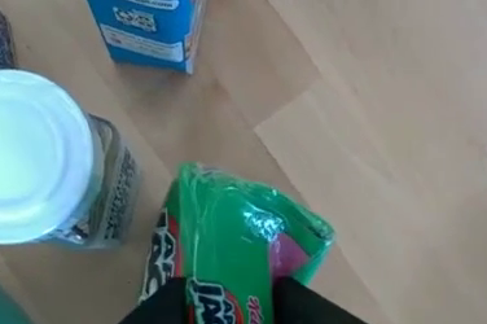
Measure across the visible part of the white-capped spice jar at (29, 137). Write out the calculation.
Real span: about 4.2 cm
Edge pixels: (25, 242), (33, 73)
Apparent span = sqrt((33 - 25)^2 + (242 - 73)^2) = 169 px
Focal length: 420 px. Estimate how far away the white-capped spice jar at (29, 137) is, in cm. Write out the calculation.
Distance from the camera = focal length * real span / apparent span = 420 * 4.2 / 169 = 10.4 cm
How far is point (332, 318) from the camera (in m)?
0.081
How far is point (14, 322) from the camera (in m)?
0.193
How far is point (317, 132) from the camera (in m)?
0.213
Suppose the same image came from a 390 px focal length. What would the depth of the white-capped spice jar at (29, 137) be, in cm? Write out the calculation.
Distance from the camera = focal length * real span / apparent span = 390 * 4.2 / 169 = 9.7 cm
